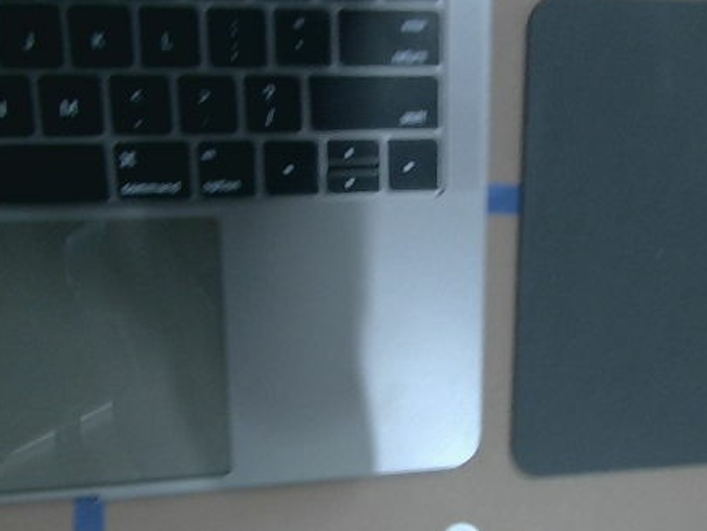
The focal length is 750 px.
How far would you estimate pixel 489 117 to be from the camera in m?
0.251

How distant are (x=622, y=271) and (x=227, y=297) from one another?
138 millimetres

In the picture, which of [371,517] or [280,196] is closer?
[280,196]

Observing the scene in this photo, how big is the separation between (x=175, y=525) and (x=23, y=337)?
8.1 cm

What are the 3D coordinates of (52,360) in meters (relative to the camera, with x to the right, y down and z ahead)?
(-0.097, 0.031, 0.250)

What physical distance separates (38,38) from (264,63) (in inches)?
2.60

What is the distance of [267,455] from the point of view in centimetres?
26.2

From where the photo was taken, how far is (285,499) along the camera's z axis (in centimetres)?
26.4

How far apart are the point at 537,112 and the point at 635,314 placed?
81mm

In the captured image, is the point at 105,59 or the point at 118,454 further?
the point at 118,454

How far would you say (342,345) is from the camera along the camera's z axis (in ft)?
0.845

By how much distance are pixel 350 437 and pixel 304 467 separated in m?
0.019

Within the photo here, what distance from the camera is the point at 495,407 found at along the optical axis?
10.54 inches

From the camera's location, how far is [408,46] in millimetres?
244

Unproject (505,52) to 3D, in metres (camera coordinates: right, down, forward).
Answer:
(0.050, -0.070, 0.249)

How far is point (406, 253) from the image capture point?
255mm

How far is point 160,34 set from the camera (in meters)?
0.235

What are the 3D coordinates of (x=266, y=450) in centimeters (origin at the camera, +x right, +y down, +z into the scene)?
(-3.0, 6.5, 26.2)

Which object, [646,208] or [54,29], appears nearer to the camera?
[54,29]

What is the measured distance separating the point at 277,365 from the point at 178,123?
8.4cm

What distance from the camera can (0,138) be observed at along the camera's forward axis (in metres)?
0.236
